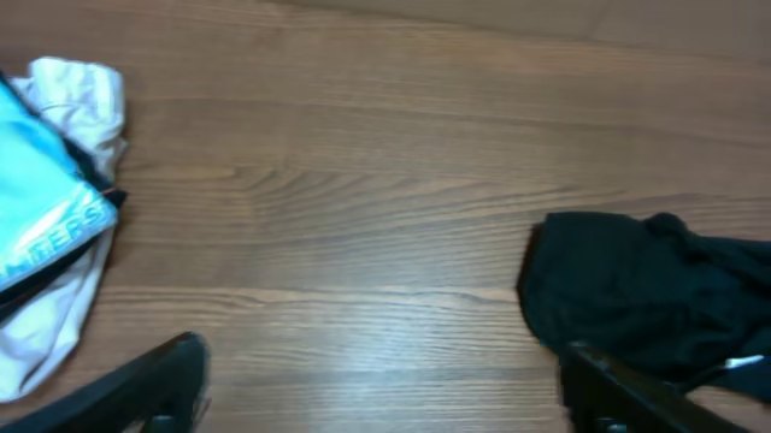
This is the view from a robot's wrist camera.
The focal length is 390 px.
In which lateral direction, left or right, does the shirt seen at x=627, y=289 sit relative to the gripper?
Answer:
right
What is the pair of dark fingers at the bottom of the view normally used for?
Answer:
Gripping and picking up objects
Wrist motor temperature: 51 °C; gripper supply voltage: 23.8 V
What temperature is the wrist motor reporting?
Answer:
51 °C
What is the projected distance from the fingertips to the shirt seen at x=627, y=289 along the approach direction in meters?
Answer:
0.238
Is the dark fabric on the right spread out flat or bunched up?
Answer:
Bunched up
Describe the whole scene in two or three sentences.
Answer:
A brown wood-grain surface fills most of the view, with its middle left clear. On the left is a pile of fabric in bright blue, black and white, and on the right is a dark, crumpled piece of fabric. Two dark, blurry gripper fingers poke in from the bottom corners.
